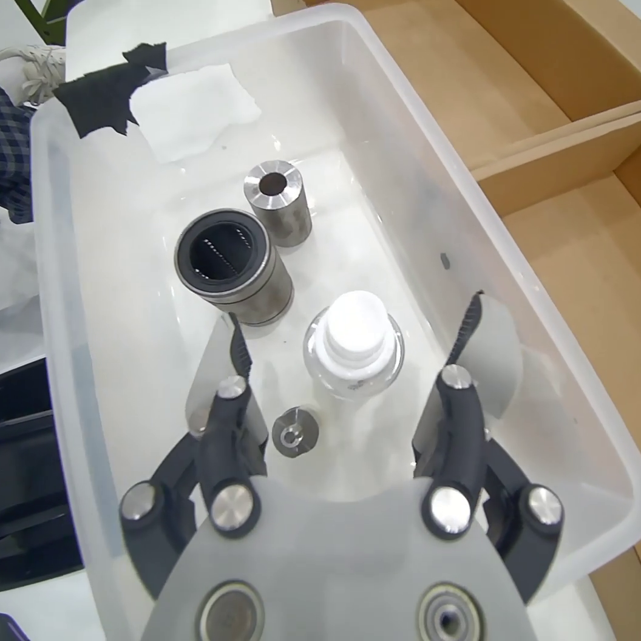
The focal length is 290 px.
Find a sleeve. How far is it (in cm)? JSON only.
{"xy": [278, 204], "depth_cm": 18.1}
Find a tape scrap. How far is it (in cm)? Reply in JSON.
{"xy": [107, 97], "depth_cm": 15.4}
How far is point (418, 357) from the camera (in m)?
0.21
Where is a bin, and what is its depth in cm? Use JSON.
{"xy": [400, 73], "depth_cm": 14.6}
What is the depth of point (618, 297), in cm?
21.2
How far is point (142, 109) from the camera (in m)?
0.17
